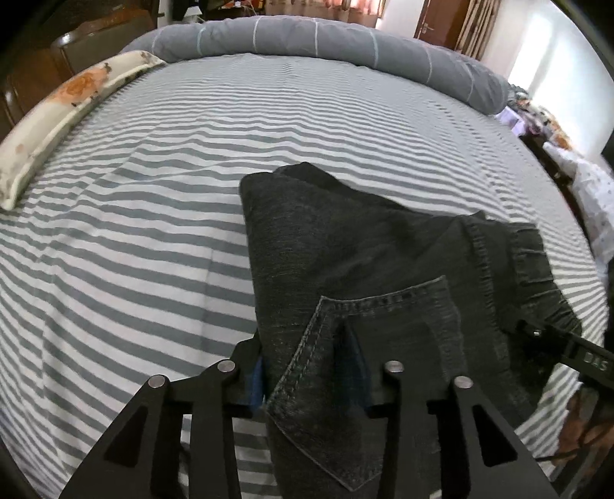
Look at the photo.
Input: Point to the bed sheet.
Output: column 134, row 238
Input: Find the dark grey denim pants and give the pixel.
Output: column 345, row 245
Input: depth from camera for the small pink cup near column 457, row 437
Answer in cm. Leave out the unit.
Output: Not in this picture.
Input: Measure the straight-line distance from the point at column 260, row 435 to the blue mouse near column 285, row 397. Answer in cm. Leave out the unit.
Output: Not in this picture.
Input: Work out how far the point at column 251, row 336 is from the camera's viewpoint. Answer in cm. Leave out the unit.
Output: 13.2
